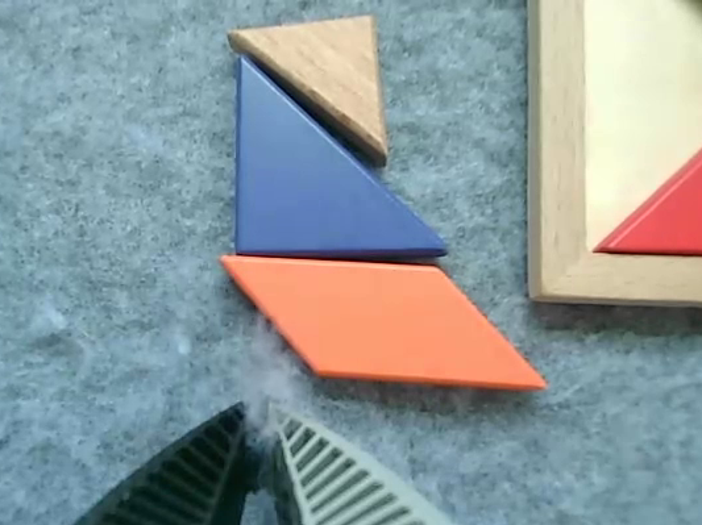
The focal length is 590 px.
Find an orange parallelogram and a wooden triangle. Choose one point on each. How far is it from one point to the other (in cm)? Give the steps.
Orange parallelogram: at (383, 323), depth ≈ 12.5 cm
Wooden triangle: at (324, 66), depth ≈ 13.3 cm
Difference across the image ≈ 5.9 cm
Depth difference = 13.3 − 12.5 = 0.8 cm
Total distance = √(difference across the image² + depth difference²) = √(5.9² + 0.8²) = 6.0 cm
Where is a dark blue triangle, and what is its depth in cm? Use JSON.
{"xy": [304, 184], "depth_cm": 13.1}
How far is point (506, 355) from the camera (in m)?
0.12
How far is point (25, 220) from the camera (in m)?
0.14
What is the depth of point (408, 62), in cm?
14.2
